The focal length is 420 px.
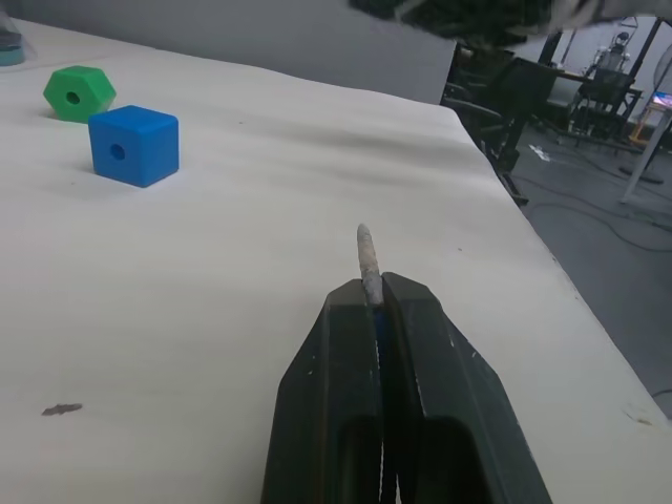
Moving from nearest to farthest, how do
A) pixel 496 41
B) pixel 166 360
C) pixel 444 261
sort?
pixel 166 360
pixel 444 261
pixel 496 41

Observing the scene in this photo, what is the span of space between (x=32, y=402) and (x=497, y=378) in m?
0.104

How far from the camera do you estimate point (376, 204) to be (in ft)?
0.758

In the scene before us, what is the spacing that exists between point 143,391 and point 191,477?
2.8cm

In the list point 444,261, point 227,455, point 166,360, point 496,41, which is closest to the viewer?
point 227,455

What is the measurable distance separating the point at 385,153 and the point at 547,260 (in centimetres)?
15.1

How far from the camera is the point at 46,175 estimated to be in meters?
0.196

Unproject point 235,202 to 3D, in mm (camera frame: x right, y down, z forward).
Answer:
(-49, -24, 203)

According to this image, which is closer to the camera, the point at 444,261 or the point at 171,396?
the point at 171,396

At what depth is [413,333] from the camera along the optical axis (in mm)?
71

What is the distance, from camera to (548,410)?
12.2cm

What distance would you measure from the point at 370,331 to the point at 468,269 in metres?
0.127

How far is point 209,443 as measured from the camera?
0.095 m

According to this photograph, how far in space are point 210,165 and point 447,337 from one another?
0.200m

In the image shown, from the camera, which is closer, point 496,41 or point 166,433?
point 166,433

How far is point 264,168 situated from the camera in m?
0.246

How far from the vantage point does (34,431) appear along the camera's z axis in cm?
9.1

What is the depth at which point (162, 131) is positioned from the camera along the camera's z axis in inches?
7.71

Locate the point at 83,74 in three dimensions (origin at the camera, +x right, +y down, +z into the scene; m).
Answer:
(-0.151, -0.106, 0.246)

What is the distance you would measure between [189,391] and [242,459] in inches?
0.94

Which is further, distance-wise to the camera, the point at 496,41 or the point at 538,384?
the point at 496,41

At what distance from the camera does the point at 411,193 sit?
0.254m

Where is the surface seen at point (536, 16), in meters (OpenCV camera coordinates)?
(0.108, -0.126, 0.219)
